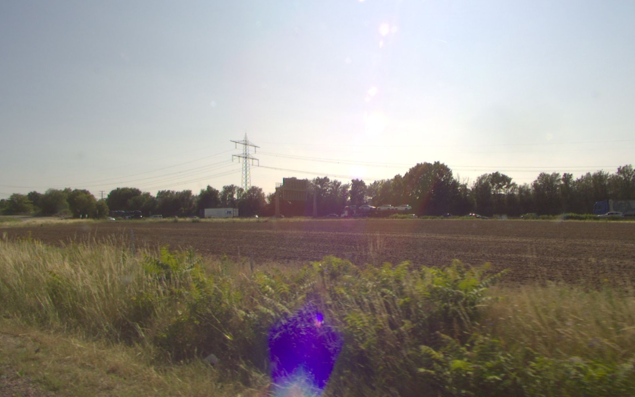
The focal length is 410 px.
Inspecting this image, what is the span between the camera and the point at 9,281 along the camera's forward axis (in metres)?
8.80

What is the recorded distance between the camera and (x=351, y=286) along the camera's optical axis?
19.8ft

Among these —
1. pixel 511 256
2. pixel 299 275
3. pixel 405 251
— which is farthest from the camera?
pixel 405 251

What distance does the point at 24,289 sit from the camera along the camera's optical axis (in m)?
7.91

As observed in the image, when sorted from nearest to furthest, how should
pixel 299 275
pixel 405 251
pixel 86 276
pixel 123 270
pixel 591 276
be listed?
1. pixel 299 275
2. pixel 86 276
3. pixel 123 270
4. pixel 591 276
5. pixel 405 251

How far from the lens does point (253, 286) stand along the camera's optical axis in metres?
5.92

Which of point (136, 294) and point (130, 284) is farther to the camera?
point (130, 284)

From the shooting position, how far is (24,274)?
324 inches

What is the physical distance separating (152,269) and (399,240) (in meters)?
15.6

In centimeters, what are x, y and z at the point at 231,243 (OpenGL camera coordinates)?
(-380, -196, -1853)

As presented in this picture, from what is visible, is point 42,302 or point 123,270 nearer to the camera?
point 42,302

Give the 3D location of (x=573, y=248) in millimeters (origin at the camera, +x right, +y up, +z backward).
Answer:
(10501, -1990, -16400)

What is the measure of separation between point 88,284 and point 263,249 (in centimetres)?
922

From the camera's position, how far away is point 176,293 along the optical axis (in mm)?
7068

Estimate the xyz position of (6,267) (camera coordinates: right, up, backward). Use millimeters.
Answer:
(-6799, -1461, -9251)

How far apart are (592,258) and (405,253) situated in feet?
19.4

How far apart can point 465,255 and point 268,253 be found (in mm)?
6864

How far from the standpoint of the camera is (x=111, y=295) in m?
6.76

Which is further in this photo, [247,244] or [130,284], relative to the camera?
[247,244]

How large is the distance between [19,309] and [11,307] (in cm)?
14

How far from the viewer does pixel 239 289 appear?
6.69m

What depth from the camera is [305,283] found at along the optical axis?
6081 mm

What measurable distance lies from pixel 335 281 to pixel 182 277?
10.2 feet
